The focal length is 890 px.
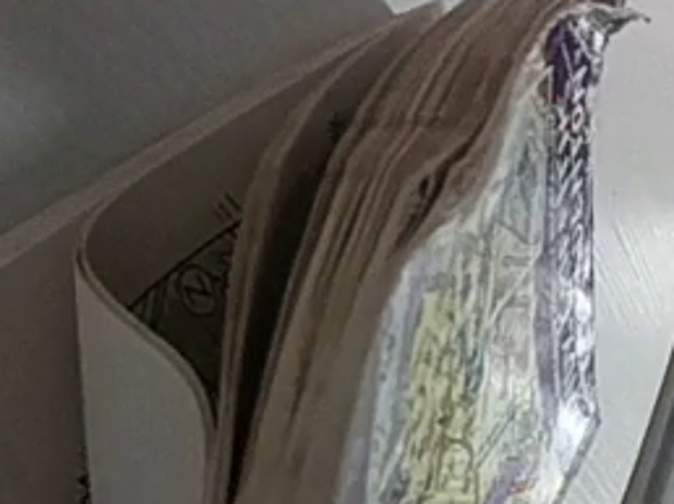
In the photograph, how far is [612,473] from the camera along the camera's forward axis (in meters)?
0.303

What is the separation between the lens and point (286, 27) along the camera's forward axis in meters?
0.193

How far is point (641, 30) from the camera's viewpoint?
1.126 ft

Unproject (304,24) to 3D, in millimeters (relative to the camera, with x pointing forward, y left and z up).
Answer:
(198, 7, 51)

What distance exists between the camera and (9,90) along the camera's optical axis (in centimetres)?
14.4

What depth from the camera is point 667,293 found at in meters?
0.346

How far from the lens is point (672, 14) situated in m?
0.372

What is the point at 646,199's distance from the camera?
13.13 inches

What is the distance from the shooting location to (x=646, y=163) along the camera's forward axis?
0.334 meters

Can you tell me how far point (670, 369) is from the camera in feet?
1.136
